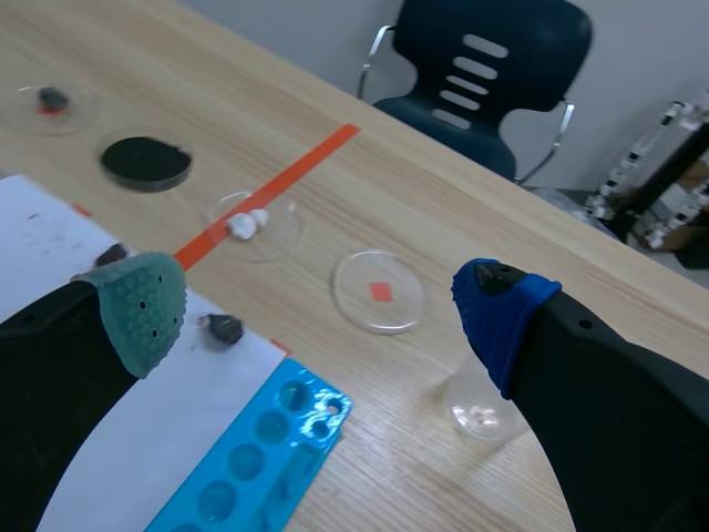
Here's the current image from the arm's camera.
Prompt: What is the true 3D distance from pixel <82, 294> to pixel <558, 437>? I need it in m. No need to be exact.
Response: 0.10 metres or so.

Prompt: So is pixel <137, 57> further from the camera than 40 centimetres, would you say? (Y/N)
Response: Y

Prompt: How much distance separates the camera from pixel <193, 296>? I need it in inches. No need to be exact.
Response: Approximately 14 inches.

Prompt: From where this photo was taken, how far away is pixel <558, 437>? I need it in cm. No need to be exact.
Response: 9 centimetres from the camera.

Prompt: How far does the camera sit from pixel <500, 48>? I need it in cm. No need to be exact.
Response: It's roughly 105 centimetres from the lens.

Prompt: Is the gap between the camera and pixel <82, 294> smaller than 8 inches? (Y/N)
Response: Y

